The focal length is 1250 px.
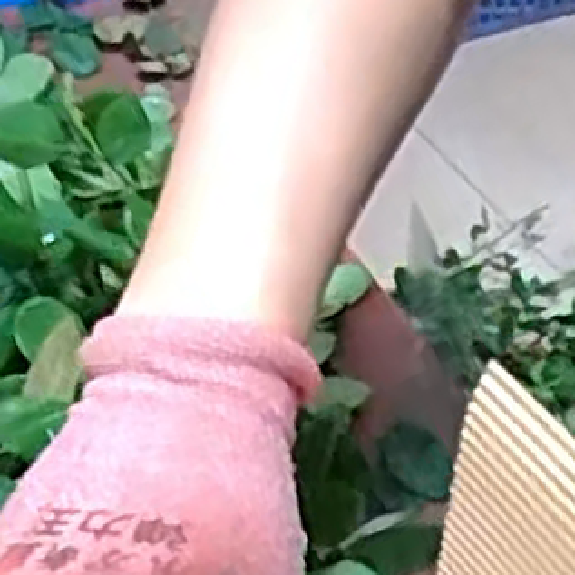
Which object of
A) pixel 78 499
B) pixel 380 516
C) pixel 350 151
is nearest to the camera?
pixel 78 499

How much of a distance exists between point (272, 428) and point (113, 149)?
26.3 centimetres

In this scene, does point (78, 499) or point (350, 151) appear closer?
point (78, 499)

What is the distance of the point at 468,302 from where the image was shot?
208.8 cm

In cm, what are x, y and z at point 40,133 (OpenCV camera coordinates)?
(-11.2, -7.0, 56.3)

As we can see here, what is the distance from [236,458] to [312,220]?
0.241 feet

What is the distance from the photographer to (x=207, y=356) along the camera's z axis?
1.048 feet

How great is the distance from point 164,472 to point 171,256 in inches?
2.61

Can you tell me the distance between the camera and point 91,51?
0.923 m

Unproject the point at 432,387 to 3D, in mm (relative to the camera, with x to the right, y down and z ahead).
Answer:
(71, 49, 630)

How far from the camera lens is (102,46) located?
0.927 meters

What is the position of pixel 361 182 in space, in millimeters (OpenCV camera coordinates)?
(21, -30, 362)

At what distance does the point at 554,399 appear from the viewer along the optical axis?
1738 mm

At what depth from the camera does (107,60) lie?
0.918 m

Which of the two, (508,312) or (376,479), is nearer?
(376,479)

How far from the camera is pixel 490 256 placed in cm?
210.2

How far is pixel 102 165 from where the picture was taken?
576 mm

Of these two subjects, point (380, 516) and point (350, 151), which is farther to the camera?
point (380, 516)

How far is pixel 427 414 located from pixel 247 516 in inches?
12.72

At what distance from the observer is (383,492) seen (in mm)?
580

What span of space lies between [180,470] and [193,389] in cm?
2.4

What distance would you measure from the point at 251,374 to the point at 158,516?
0.150 ft

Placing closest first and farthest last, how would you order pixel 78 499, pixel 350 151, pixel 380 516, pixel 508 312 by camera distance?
pixel 78 499 < pixel 350 151 < pixel 380 516 < pixel 508 312
